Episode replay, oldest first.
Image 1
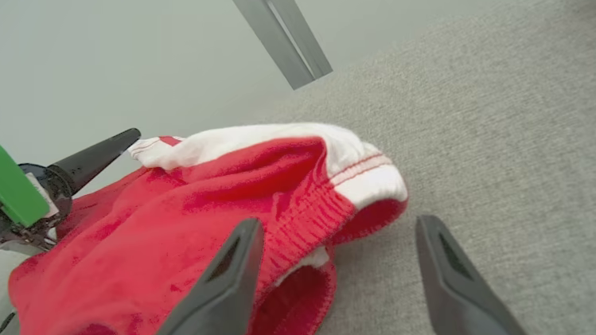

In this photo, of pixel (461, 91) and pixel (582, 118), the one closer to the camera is pixel (582, 118).
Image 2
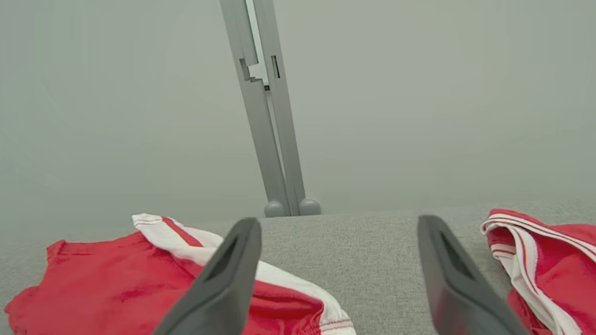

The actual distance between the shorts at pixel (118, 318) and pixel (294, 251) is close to 6 in.
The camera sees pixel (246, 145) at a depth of 28 in.
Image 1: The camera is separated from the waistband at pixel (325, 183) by 5 in.
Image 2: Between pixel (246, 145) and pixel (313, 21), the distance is 9 in.
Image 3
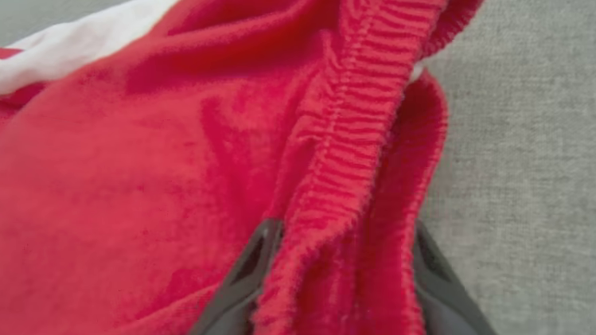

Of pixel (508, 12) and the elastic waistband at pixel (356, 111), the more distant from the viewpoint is pixel (508, 12).
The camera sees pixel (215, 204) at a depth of 4 in.
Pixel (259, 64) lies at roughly 5 in from the camera.
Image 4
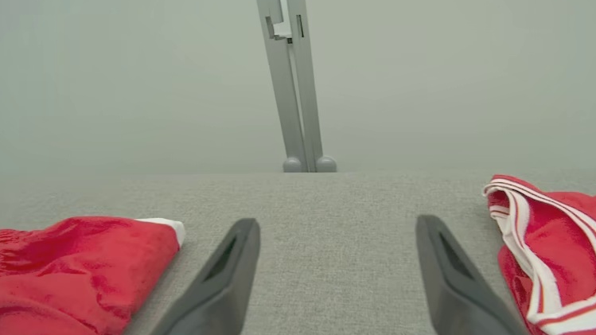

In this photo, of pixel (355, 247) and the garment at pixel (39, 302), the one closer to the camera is the garment at pixel (39, 302).
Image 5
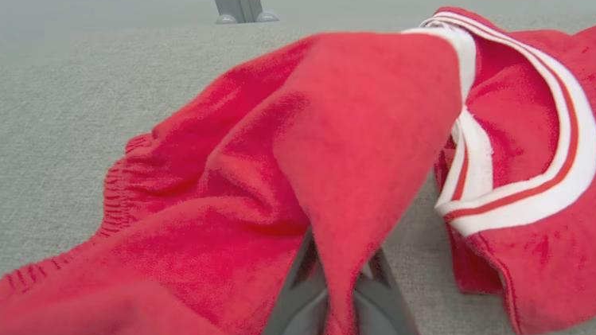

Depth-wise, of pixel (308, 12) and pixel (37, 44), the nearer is pixel (37, 44).
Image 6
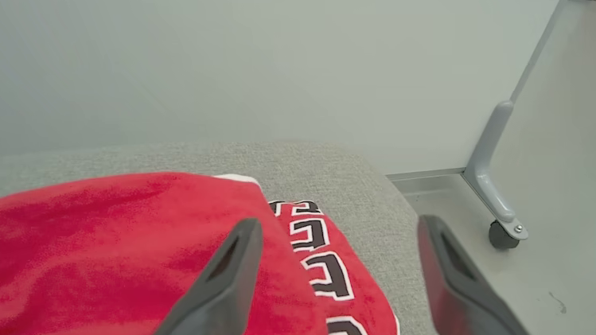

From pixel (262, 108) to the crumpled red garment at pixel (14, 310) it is 21 in.
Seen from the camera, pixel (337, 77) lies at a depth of 25 in.
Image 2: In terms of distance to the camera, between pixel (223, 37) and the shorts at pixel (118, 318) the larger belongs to pixel (223, 37).
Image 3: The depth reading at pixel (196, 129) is 5 in.
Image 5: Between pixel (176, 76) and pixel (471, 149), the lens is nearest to pixel (471, 149).
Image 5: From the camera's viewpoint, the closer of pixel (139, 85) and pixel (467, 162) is pixel (467, 162).
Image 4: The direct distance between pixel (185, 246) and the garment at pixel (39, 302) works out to 5 in.
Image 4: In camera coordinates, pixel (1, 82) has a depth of 34 in.
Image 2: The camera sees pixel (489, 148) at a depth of 25 in.
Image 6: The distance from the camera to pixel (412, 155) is 31 in.
